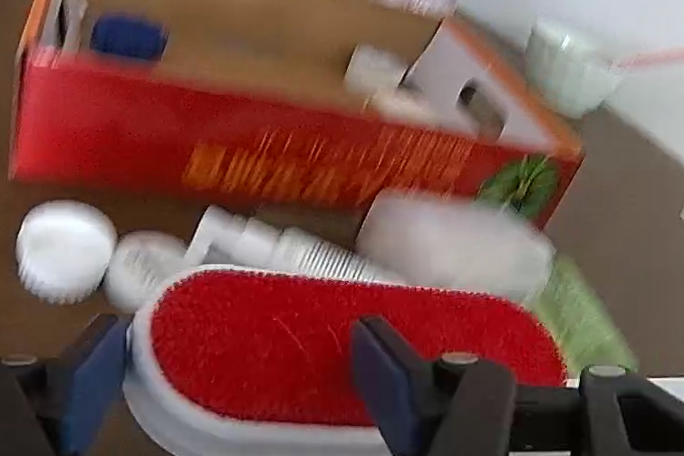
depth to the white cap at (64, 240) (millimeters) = 279
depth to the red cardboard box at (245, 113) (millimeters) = 326
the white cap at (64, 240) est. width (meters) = 0.04
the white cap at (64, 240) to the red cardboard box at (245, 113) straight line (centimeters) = 11
